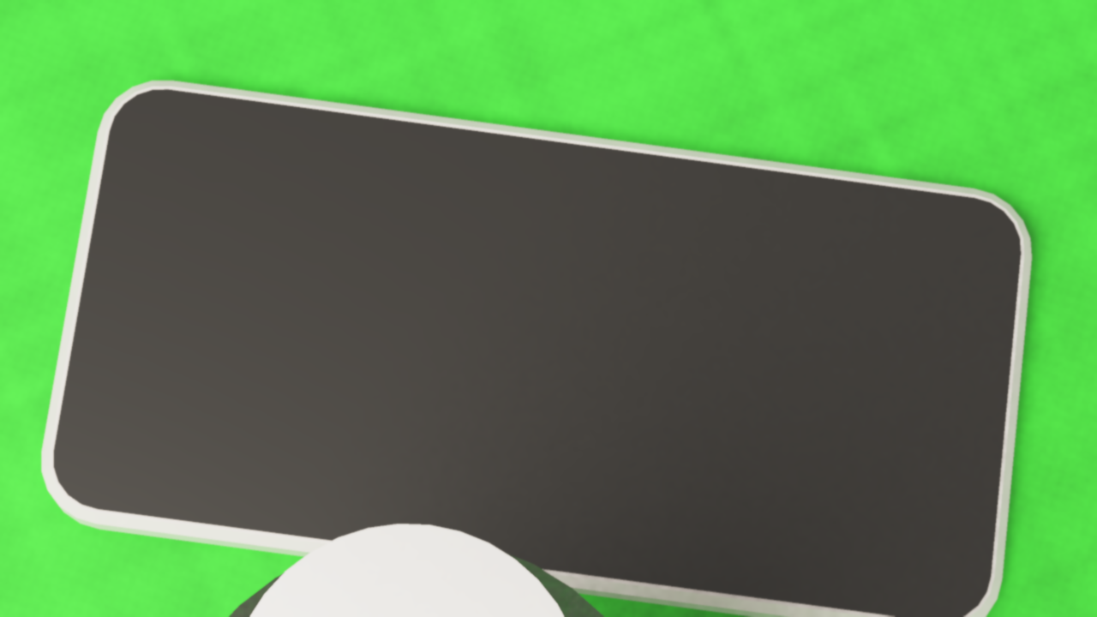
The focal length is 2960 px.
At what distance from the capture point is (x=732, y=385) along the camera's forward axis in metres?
0.48

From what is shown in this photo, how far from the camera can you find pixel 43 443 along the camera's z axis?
485 millimetres

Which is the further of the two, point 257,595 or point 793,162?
point 793,162

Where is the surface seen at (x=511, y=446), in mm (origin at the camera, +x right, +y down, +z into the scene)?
(-6, 22, 480)

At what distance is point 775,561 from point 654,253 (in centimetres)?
5.5

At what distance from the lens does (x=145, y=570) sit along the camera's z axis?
48.1 cm

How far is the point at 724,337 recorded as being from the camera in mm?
485

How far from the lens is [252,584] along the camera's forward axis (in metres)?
0.48

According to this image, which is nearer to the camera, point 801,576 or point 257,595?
point 257,595

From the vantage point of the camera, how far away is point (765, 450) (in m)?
0.48

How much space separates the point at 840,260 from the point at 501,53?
68mm

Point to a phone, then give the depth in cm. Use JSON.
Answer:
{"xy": [542, 355], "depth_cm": 48.4}

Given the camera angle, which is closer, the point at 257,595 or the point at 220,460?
the point at 257,595

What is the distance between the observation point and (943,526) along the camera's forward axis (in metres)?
0.48

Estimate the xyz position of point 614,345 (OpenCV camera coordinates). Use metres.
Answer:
(0.011, 0.006, 0.484)

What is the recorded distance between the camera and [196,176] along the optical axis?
489mm

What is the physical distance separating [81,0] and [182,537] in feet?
0.31

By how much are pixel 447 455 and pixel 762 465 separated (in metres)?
0.05
